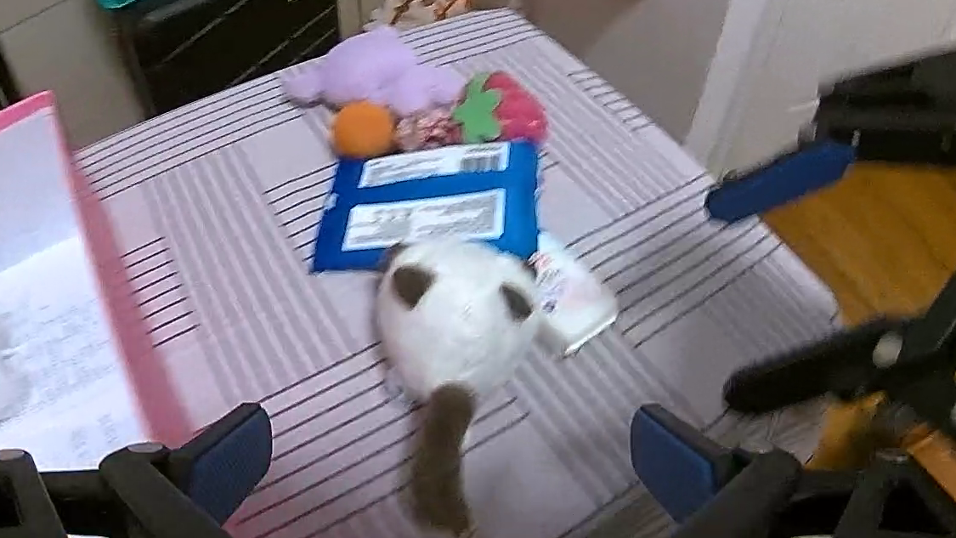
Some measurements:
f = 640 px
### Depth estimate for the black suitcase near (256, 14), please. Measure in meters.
0.889 meters.

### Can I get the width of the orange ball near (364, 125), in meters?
0.039 meters.

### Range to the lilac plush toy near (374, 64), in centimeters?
42.7 centimeters.

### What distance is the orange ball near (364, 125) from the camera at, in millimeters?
389 millimeters.

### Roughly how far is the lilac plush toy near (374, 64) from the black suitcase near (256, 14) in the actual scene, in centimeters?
57.3 centimeters.

